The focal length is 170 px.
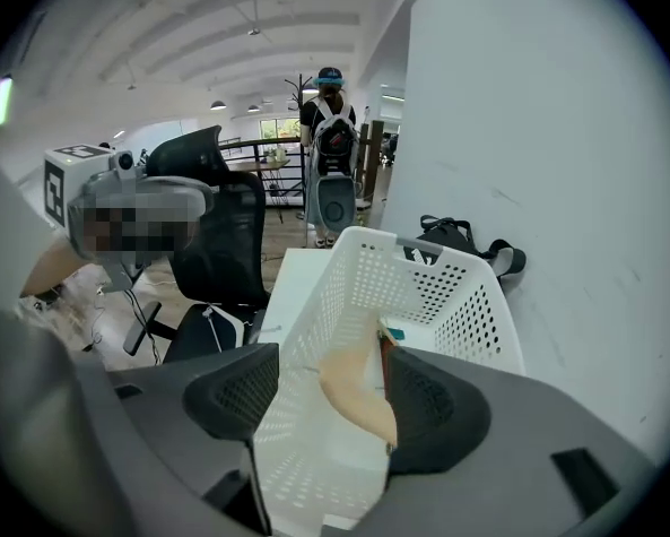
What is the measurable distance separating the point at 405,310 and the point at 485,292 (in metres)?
0.17

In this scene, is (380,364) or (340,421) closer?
(340,421)

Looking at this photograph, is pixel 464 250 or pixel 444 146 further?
pixel 444 146

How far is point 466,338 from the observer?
0.26 m

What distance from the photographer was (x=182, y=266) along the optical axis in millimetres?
574

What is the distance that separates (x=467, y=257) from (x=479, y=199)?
33.3cm

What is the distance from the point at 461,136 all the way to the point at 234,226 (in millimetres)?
860

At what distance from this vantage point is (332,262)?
246 millimetres

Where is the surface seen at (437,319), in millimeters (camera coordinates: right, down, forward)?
(235, 117, 353)

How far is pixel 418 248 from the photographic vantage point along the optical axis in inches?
10.72

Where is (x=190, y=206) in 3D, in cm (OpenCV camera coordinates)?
(-10.8, -4.6, 10.0)

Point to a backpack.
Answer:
[332, 119]

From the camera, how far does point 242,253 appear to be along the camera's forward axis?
1.865 ft

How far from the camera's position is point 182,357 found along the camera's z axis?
0.52m

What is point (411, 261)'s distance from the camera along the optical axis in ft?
0.96

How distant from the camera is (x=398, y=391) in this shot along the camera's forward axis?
0.08 metres

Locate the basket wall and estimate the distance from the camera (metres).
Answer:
[420,292], 0.325 metres

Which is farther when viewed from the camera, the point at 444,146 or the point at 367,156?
the point at 367,156

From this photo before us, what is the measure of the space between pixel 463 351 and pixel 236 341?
2.445 ft
